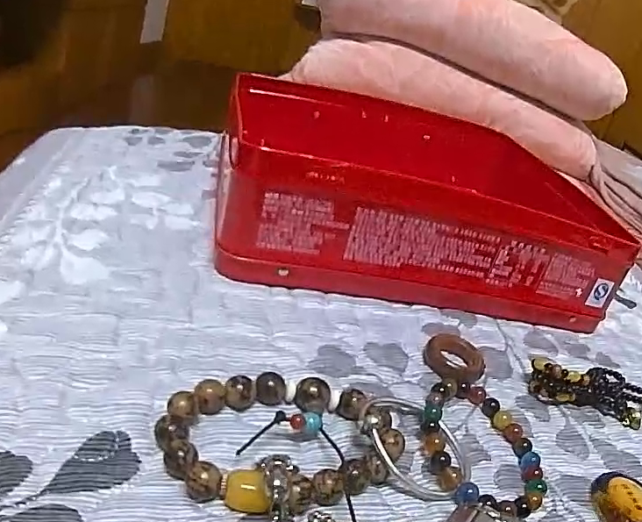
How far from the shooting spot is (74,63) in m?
2.09

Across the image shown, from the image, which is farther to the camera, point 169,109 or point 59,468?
point 169,109

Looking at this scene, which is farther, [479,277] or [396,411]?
[479,277]

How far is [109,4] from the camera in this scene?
2201 millimetres

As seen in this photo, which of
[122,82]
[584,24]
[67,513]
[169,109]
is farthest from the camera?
[584,24]

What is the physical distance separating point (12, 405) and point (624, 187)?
3.691 feet

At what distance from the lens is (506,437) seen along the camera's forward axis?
0.679 feet

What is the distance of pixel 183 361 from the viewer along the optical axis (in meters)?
0.20

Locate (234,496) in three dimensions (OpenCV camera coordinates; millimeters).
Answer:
(-26, 68, 146)

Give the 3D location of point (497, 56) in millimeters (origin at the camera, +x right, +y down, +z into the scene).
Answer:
(325, -411, 954)

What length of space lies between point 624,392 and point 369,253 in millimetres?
154

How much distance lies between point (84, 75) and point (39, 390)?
245.1 cm

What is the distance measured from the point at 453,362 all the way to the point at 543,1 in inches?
41.07

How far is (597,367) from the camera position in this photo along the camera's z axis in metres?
0.28

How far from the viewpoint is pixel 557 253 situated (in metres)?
0.28

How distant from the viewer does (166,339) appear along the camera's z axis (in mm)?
213

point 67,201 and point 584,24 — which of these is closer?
point 67,201

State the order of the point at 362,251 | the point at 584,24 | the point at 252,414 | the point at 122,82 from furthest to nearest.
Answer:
the point at 584,24
the point at 122,82
the point at 362,251
the point at 252,414

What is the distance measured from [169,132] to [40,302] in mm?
279

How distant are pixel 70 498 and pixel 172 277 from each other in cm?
13.3

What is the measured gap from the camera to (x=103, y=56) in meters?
2.33

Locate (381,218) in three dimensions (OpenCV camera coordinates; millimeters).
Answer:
(29, -21, 259)

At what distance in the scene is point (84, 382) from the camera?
0.18 meters
